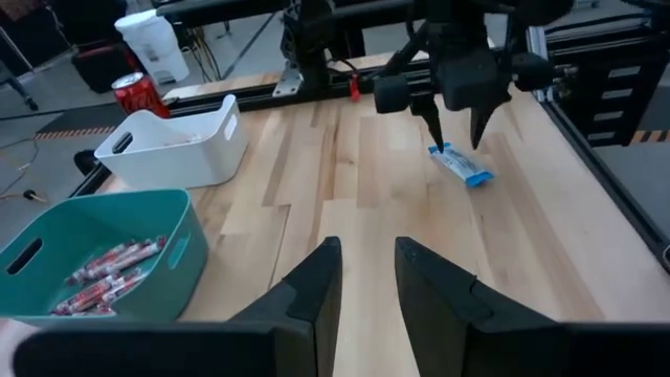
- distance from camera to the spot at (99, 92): 3.48 m
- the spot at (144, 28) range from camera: 2.96 m
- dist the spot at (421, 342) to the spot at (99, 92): 4.34 m
